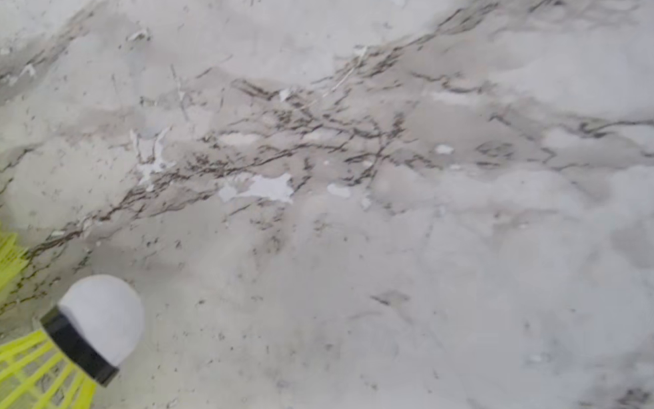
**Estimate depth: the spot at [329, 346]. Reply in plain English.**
Roughly 7.1 inches from the viewpoint.

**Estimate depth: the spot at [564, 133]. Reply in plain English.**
Roughly 8.3 inches from the viewpoint.

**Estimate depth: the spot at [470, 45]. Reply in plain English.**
Roughly 8.7 inches from the viewpoint.

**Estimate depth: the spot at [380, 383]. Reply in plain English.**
Roughly 7.0 inches from the viewpoint.

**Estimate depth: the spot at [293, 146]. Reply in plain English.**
Roughly 8.0 inches from the viewpoint.

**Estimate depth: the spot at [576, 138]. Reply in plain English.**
Roughly 8.3 inches from the viewpoint.

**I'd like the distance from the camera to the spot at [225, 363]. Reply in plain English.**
Its depth is about 6.9 inches.

